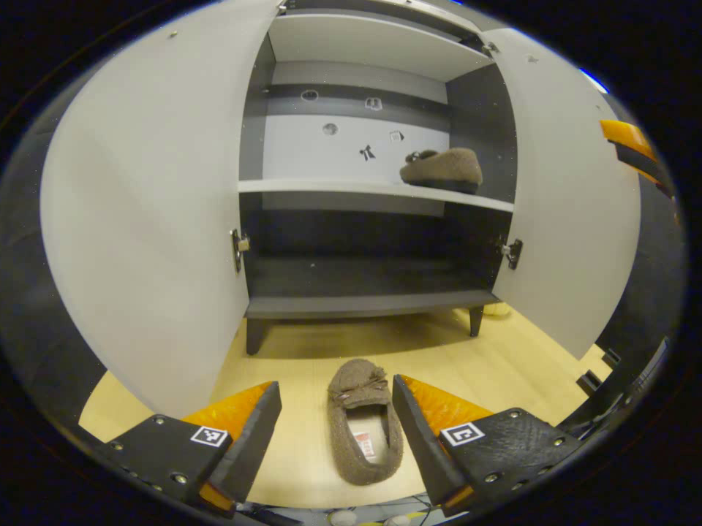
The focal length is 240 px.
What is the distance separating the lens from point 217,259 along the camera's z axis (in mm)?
223

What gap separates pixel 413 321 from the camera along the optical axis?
0.487 metres

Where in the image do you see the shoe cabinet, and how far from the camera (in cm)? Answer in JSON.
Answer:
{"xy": [366, 303], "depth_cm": 35.3}

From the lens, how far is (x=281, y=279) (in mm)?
414

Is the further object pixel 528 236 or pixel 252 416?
pixel 528 236

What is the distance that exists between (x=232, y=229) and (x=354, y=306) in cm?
21.2

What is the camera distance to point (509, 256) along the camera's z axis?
35.6cm

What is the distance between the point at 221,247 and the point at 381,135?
53.0 cm

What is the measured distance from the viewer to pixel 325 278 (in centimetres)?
42.9

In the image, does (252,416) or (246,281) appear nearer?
(252,416)

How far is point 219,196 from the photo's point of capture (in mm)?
219

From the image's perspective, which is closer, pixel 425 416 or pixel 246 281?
pixel 425 416

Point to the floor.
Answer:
[519, 351]

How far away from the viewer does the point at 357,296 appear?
0.371m

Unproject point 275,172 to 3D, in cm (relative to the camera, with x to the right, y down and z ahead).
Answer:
(-19.0, -26.9, 53.9)

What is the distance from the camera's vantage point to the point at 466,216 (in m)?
0.492

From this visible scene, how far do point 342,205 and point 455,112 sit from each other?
46.1 cm

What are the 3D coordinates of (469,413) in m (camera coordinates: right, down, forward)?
(0.056, 0.076, 0.075)

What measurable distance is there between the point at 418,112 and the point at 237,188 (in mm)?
564
